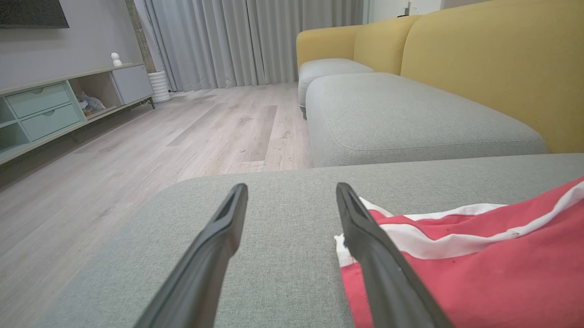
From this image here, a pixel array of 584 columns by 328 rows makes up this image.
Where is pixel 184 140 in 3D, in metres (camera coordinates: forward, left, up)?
(1.609, 0.786, 0.245)

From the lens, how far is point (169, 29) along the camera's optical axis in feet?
10.122

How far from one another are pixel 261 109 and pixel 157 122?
0.985 m

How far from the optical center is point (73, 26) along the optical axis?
6.217 ft

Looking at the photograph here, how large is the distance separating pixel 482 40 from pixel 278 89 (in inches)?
98.56

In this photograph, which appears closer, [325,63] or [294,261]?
[294,261]

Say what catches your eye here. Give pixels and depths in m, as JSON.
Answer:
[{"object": "low sideboard", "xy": [46, 105], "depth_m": 1.395}]

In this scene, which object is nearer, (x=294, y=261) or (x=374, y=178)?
(x=294, y=261)

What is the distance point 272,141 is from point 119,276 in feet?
4.207

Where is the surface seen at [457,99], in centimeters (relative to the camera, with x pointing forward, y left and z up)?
(74.2, -56.3, 25.4)

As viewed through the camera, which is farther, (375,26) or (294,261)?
(375,26)

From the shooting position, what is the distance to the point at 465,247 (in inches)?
7.44

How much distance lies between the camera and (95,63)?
6.968 ft

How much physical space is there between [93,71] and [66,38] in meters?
0.494

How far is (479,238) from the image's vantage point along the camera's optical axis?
18.9 cm

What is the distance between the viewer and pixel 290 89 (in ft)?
9.689

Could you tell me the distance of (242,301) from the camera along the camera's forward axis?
0.194 metres

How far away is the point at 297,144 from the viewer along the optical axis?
55.34 inches
